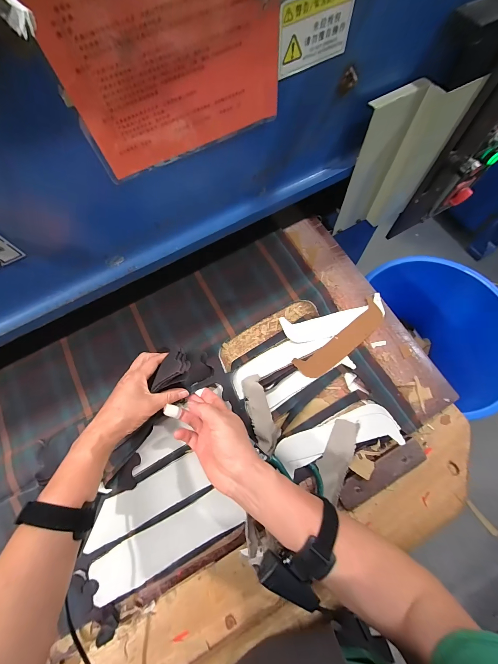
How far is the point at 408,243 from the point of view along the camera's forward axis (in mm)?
1671

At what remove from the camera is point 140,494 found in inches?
16.31

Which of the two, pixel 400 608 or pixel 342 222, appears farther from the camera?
pixel 342 222

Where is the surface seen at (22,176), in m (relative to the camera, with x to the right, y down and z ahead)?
(-0.230, -0.157, 0.273)

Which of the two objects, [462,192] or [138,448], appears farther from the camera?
[462,192]

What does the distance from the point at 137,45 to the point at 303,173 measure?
0.28 m

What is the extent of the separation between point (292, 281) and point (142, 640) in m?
0.60

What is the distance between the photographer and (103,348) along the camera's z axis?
48.3 cm

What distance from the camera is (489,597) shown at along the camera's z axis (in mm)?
1194

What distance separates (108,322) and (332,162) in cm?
47.9

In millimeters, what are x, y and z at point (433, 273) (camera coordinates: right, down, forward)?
(740, -234, 1080)

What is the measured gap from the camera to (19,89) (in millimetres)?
218

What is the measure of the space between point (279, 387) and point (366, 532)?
0.706 ft

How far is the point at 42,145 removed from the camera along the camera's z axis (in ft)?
0.85

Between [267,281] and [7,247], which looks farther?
[267,281]

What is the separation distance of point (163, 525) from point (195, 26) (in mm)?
584

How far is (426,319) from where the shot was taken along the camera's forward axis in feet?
3.97

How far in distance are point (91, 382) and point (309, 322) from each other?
0.40 meters

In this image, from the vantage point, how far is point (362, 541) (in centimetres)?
30.8

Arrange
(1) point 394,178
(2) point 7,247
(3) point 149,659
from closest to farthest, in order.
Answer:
(2) point 7,247 < (3) point 149,659 < (1) point 394,178

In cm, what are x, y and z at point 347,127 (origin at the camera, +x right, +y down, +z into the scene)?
(14.6, -30.5, 40.1)

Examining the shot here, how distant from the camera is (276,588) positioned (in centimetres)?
30.8

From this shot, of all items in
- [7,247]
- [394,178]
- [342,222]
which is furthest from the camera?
[342,222]
